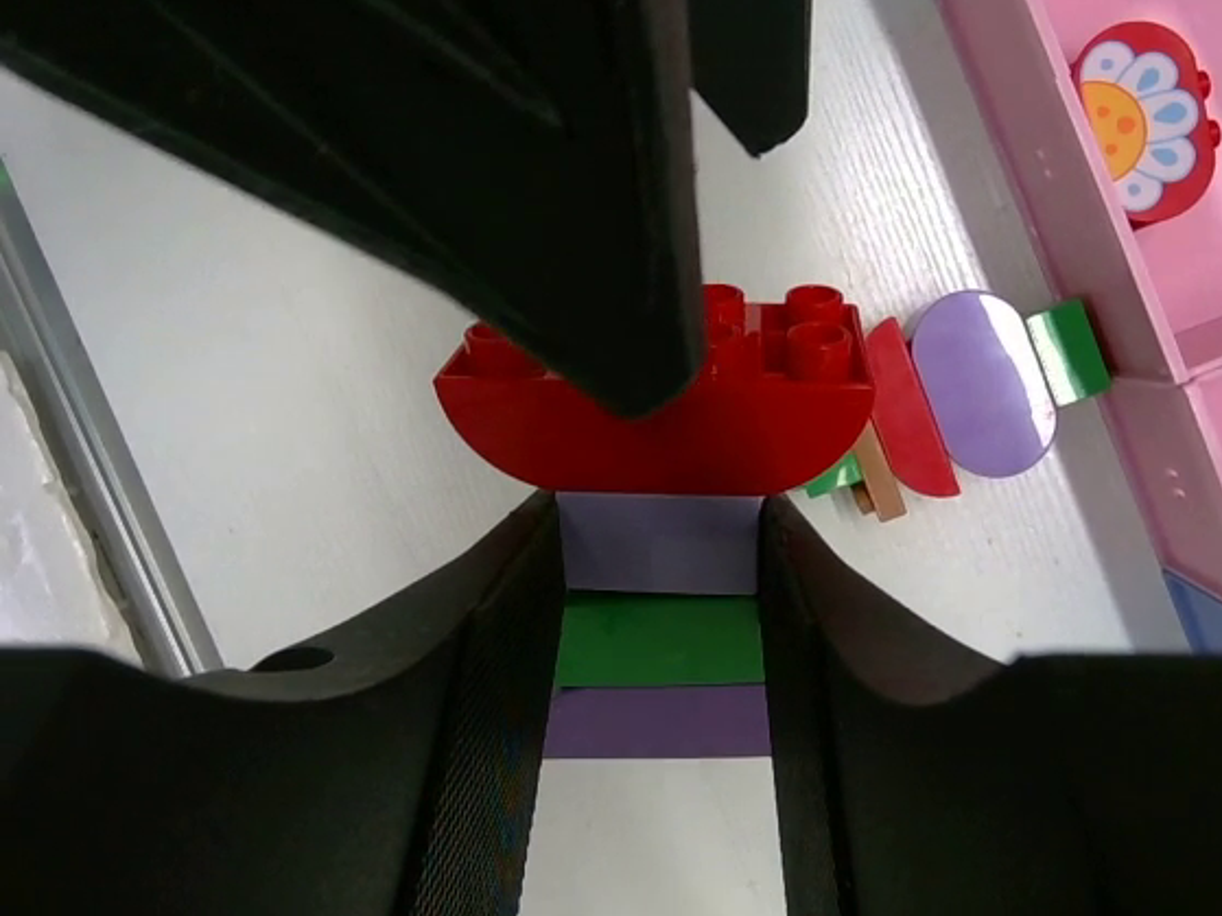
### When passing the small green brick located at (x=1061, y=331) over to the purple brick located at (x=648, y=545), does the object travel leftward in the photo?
yes

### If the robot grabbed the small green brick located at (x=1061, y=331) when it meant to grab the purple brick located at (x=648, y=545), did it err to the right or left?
right

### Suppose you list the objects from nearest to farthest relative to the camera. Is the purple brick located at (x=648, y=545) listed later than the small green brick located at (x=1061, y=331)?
no

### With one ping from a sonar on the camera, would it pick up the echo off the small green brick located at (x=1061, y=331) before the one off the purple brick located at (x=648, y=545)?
no

